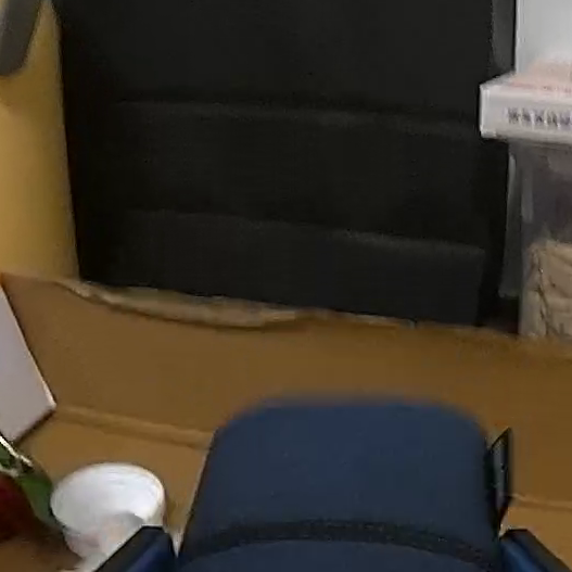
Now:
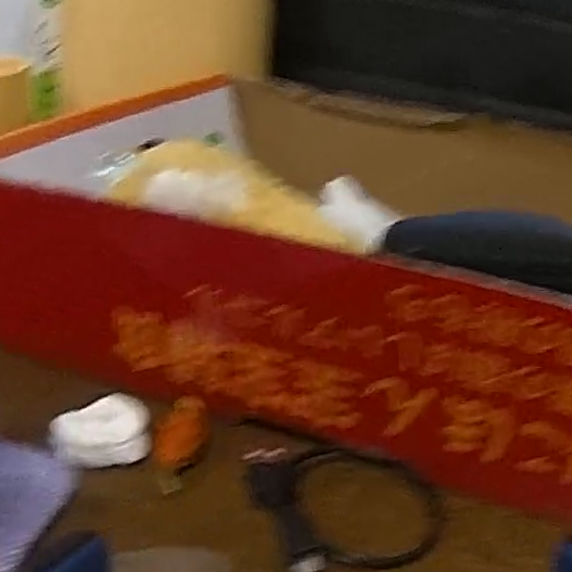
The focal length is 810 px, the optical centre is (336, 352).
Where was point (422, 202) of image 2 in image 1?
hidden
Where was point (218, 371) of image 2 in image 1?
out of view
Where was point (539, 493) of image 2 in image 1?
out of view
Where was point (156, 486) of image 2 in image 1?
out of view
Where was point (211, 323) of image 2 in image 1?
out of view
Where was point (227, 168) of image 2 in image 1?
out of view
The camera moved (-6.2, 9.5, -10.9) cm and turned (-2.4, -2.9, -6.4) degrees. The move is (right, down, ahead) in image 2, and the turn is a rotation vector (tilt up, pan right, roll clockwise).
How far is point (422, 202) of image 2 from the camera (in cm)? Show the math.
In image 1: hidden, so can't triangulate
Estimated depth ≈ 43.7 cm
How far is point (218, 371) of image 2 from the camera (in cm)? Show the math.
In image 1: out of view, so can't triangulate
Estimated depth ≈ 25.0 cm
